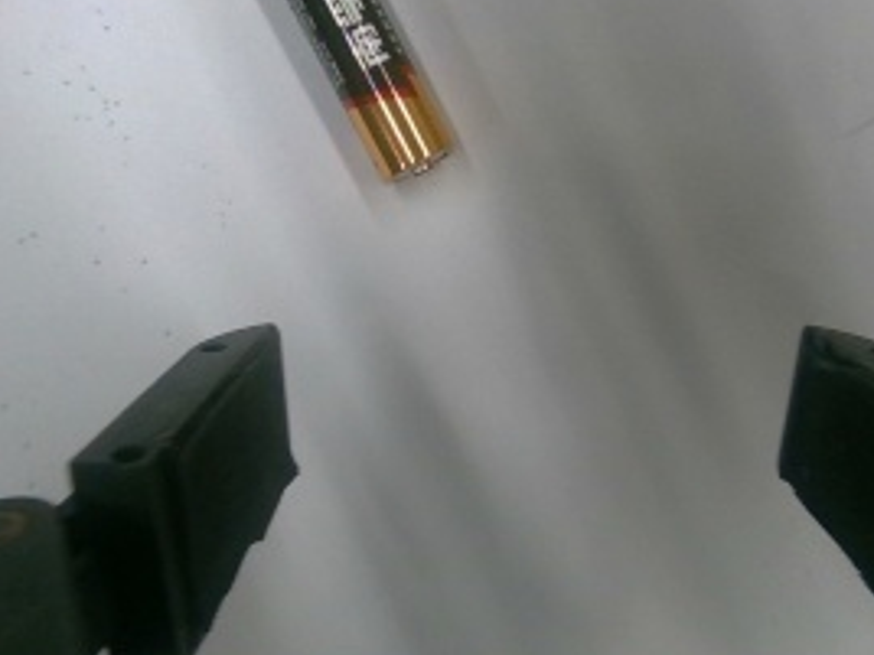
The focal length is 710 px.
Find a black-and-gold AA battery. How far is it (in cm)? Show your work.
Pixel: (389, 105)
Edge pixels: (330, 74), (397, 39)
Span in the image = √((397 − 330)² + (74 − 39)²) = 76 px
Physical span ≈ 1.2 cm
Distance = focal length × physical span ÷ span in the image = 710 × 1.2 ÷ 76 = 11.2 cm
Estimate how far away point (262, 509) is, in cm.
9.2
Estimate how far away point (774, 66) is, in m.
0.139
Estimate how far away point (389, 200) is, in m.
0.133
